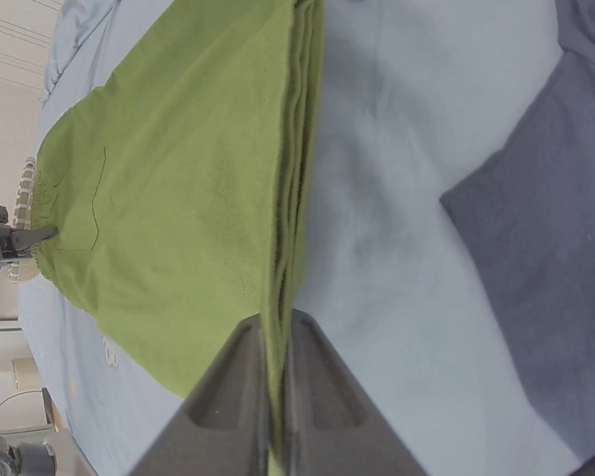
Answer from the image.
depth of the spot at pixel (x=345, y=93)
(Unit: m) roughly 0.140 m
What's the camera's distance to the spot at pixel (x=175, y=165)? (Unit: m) roughly 0.191 m
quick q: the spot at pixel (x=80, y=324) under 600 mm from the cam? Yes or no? yes
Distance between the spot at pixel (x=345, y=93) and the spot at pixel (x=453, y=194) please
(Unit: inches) roughly 3.0 in
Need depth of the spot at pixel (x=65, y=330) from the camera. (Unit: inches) roughly 16.2 in
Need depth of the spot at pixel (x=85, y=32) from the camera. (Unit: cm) roughly 50.4 cm
